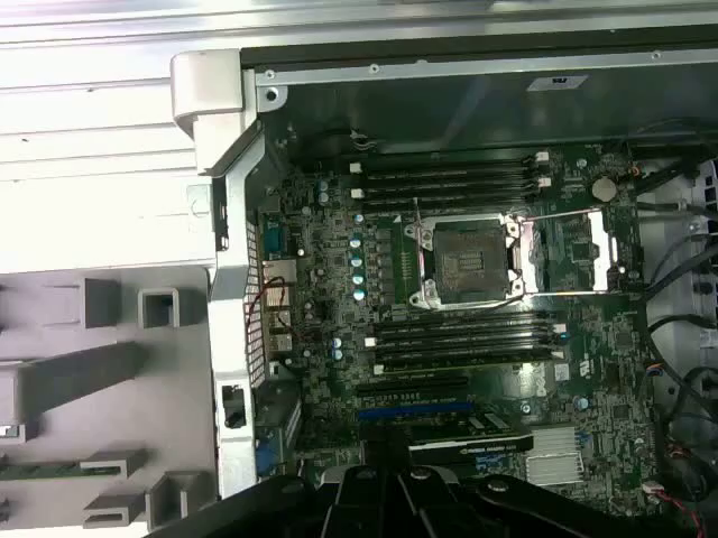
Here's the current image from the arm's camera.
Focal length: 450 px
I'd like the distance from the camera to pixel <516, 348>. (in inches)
14.0
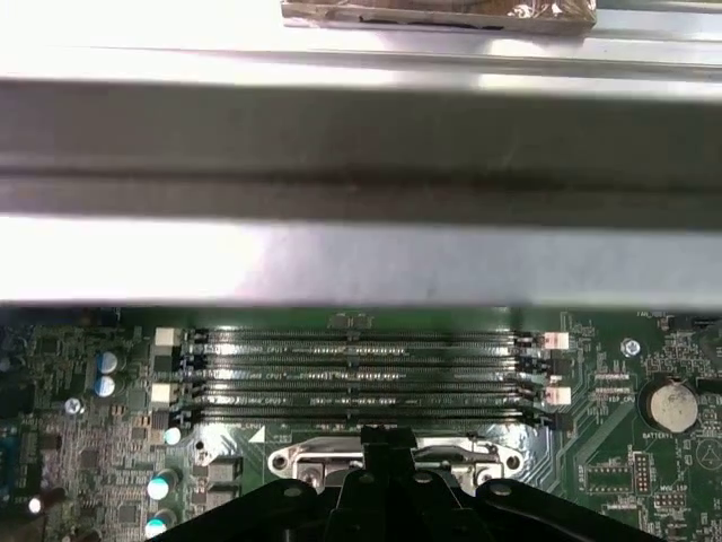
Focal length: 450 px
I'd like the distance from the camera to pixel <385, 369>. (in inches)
7.3
